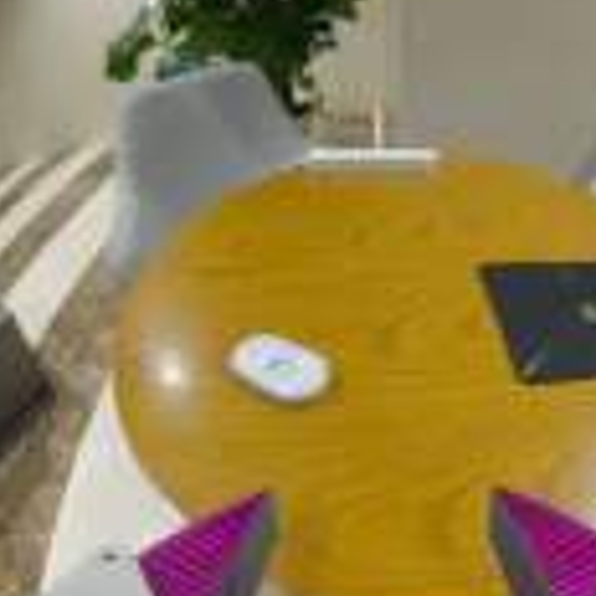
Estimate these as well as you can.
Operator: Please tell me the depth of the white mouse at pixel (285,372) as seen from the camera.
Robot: Roughly 412 mm.
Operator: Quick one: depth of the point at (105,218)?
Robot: Roughly 2570 mm.
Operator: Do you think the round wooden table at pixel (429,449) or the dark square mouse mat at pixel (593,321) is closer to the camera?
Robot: The round wooden table.
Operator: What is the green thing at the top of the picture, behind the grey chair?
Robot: It is a leafy plant.
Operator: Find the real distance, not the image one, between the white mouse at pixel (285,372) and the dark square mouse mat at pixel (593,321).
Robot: Roughly 352 mm.
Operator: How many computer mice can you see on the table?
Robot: There is one computer mouse on the table.
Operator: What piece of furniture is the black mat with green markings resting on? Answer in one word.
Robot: Table
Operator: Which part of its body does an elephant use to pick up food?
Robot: Its trunk
